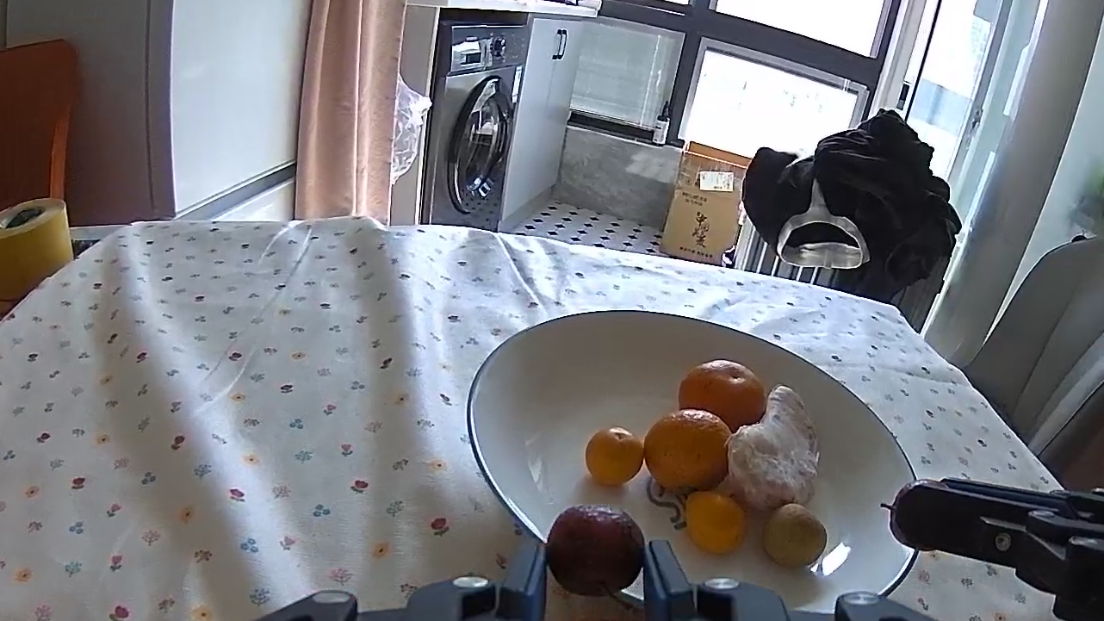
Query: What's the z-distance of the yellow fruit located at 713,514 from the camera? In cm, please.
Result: Close to 25.5 cm.
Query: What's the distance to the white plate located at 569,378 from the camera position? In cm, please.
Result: Roughly 31.7 cm.
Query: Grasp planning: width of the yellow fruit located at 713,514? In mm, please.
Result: Close to 25 mm.
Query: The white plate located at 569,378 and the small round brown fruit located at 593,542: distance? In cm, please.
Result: Close to 17.8 cm.
